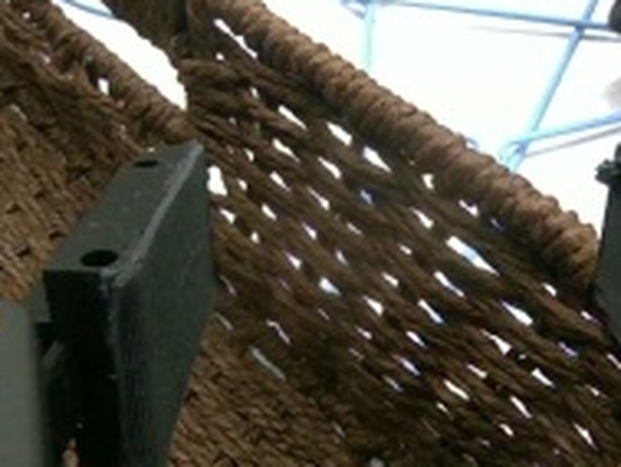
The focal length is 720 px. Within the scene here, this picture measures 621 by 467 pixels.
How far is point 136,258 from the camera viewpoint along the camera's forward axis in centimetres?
8.0

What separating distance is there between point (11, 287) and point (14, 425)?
7.61 inches

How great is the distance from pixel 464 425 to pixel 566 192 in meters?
0.162

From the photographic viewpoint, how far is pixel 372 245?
166 mm

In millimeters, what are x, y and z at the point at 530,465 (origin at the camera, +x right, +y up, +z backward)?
(51, -54, -159)

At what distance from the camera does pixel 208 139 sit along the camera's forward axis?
200 mm

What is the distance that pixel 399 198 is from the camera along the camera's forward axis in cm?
15.3

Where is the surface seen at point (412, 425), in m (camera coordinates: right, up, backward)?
(0.028, -0.052, -0.190)

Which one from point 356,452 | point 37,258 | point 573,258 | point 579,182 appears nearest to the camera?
point 573,258

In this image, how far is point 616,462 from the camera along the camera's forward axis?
0.410ft

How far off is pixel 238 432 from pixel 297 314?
0.044 meters

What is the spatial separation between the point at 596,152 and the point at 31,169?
9.36 inches

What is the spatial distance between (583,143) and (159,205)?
0.272 meters

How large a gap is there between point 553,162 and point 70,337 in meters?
0.269

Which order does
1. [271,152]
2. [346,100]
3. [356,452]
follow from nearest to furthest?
[346,100]
[271,152]
[356,452]

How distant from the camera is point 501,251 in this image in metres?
0.137

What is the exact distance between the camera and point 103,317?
0.078 meters

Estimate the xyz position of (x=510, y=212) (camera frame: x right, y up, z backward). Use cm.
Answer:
(3.7, 0.4, -12.9)

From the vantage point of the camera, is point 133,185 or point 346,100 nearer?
point 133,185

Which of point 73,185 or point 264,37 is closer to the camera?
point 264,37

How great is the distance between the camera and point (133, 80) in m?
0.227

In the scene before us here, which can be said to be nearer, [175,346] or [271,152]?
[175,346]

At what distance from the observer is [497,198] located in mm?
131
